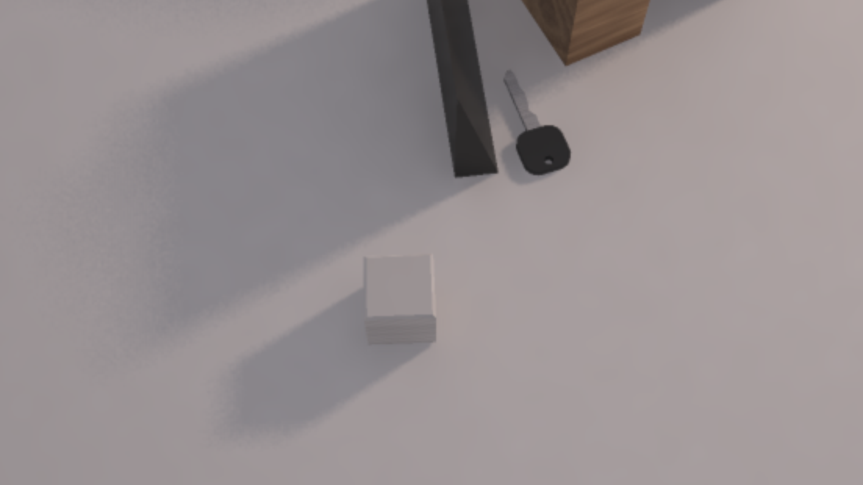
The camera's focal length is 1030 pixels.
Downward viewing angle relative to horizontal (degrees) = 63
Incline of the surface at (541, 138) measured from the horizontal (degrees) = 0
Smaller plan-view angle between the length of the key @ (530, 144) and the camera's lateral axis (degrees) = 71
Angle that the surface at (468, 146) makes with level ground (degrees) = 90
